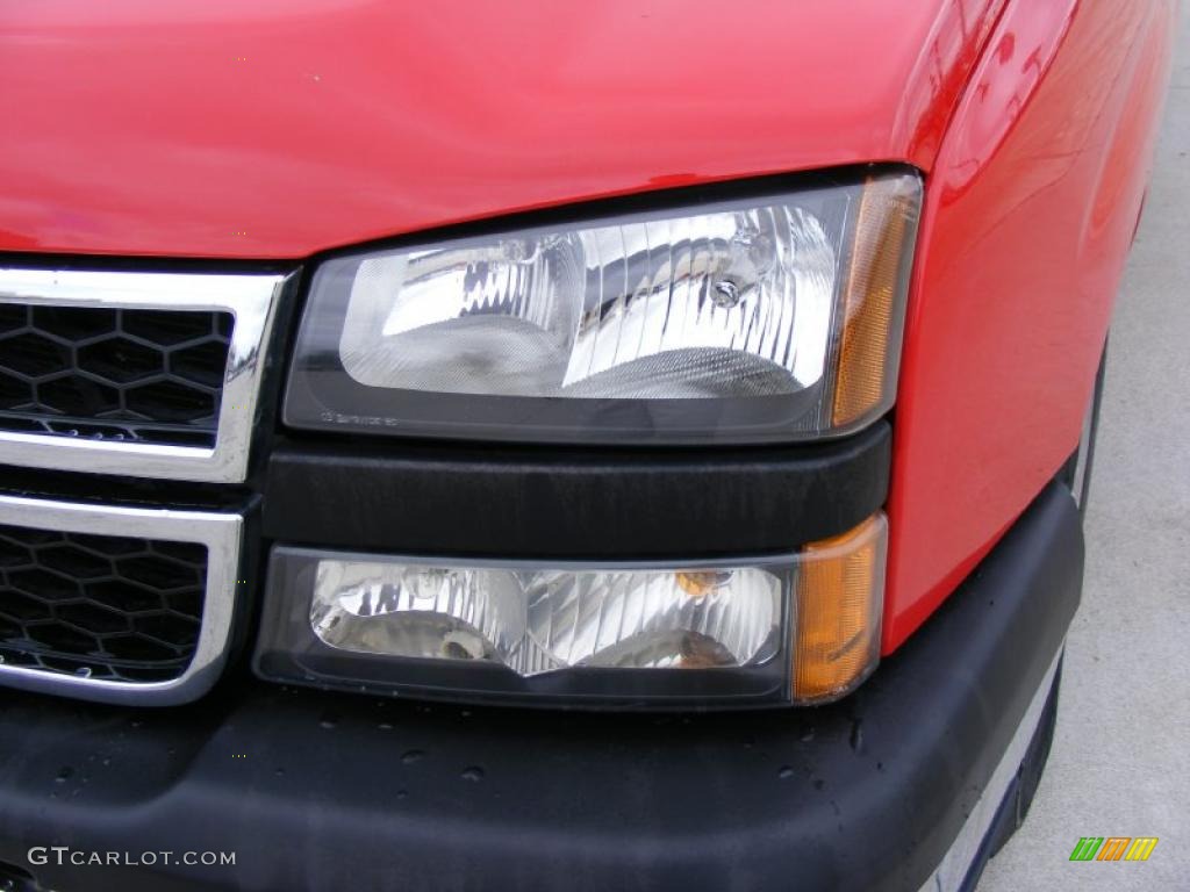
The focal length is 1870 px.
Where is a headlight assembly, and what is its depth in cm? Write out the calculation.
Pixel: (580, 628)
Edge pixels: (265, 628), (880, 624)
Size in pixels = sqrt((880 - 265)^2 + (628 - 624)^2) = 615 px
Real size: about 43.5 cm
Distance = focal length * real size / size in pixels = 1870 * 43.5 / 615 = 132.3 cm
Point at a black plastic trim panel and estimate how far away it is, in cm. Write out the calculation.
Pixel: (574, 497)
Edge pixels: (264, 502), (883, 493)
Size in pixels = sqrt((883 - 264)^2 + (502 - 493)^2) = 619 px
Real size: about 42.4 cm
Distance = focal length * real size / size in pixels = 1870 * 42.4 / 619 = 128.1 cm
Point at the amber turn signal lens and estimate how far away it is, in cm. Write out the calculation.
Pixel: (874, 302)
Edge pixels: (852, 422), (893, 191)
Size in pixels = sqrt((893 - 852)^2 + (422 - 191)^2) = 235 px
Real size: about 15.9 cm
Distance = focal length * real size / size in pixels = 1870 * 15.9 / 235 = 126.5 cm
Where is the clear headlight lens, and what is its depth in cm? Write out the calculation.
Pixel: (624, 326)
Edge pixels: (295, 364), (900, 293)
Size in pixels = sqrt((900 - 295)^2 + (364 - 293)^2) = 609 px
Real size: about 41.4 cm
Distance = focal length * real size / size in pixels = 1870 * 41.4 / 609 = 127.1 cm
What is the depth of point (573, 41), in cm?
133.2
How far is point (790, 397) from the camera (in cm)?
126.4
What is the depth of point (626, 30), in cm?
133.6
